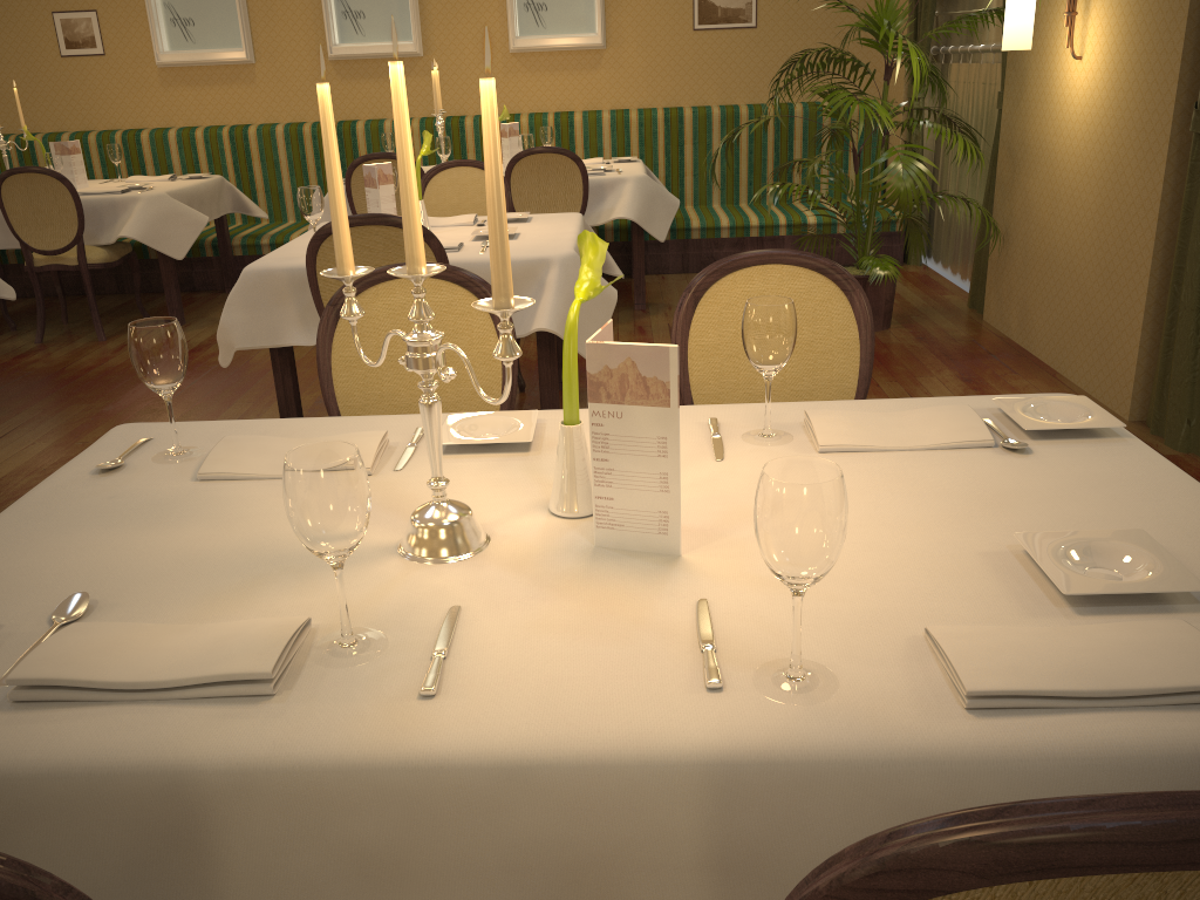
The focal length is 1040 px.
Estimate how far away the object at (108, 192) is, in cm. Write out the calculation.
Edge pixels: (79, 193), (131, 191)
Real size: about 29.3 cm
Size in pixels = sqrt((131 - 79)^2 + (193 - 191)^2) = 52 px
Depth = focal length * real size / size in pixels = 1040 * 29.3 / 52 = 586.0 cm
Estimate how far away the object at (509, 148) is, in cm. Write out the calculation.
Edge pixels: (500, 123), (503, 169)
Real size: about 27.0 cm
Size in pixels = sqrt((503 - 500)^2 + (169 - 123)^2) = 46 px
Depth = focal length * real size / size in pixels = 1040 * 27.0 / 46 = 610.4 cm
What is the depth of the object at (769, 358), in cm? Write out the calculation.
Edge pixels: (769, 296), (769, 445)
Real size: about 24.0 cm
Size in pixels = 445 - 296 = 149 px
Depth = focal length * real size / size in pixels = 1040 * 24.0 / 149 = 167.5 cm
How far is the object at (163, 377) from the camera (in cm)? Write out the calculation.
Edge pixels: (151, 317), (180, 461)
Real size: about 24.0 cm
Size in pixels = sqrt((180 - 151)^2 + (461 - 317)^2) = 147 px
Depth = focal length * real size / size in pixels = 1040 * 24.0 / 147 = 169.8 cm
